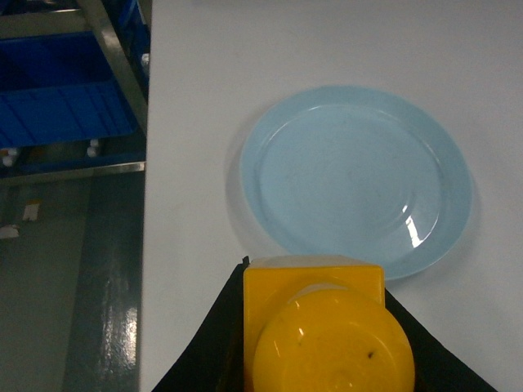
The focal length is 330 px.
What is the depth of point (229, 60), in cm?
35.6
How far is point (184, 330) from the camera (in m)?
0.220
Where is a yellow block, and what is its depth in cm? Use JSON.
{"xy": [324, 327], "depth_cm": 6.0}
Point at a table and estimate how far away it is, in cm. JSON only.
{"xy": [195, 122], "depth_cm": 31.1}
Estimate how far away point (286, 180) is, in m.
0.275
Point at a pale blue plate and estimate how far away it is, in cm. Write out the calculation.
Position in the image: (359, 175)
Edge pixels: (243, 147), (471, 208)
Apparent size = √((471 - 243)² + (208 - 147)²) = 236 px
Actual size ≈ 19.0 cm
Distance from the camera = focal length · actual size / apparent size = 330 · 19.0 / 236 = 26.6 cm
